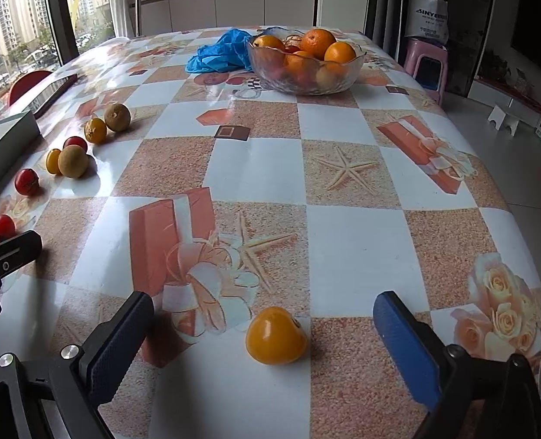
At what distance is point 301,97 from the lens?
0.249 meters

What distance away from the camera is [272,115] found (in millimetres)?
220

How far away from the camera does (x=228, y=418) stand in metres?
0.083

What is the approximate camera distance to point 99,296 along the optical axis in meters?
0.112

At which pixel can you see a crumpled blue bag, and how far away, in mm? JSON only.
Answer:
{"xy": [222, 52], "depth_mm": 281}

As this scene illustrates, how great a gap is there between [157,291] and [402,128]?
233 millimetres

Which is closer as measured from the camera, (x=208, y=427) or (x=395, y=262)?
(x=208, y=427)

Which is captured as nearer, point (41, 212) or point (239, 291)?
point (239, 291)

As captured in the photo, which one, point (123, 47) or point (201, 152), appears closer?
point (201, 152)

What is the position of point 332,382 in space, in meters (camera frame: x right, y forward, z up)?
(0.026, 0.093, -0.067)

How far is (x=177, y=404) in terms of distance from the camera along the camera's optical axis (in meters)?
0.085

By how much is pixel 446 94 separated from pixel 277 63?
2.259 metres

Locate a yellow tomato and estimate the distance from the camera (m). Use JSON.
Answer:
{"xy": [276, 335], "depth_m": 0.090}

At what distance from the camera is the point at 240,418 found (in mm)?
83

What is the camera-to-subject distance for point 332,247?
137 millimetres

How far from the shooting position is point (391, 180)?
0.170 meters

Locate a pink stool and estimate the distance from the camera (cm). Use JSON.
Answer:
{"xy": [425, 65], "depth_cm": 124.7}

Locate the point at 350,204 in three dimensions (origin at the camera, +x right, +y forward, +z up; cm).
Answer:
(4.8, 15.6, 0.9)

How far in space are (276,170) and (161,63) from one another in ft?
1.056

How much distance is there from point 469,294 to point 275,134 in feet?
0.573
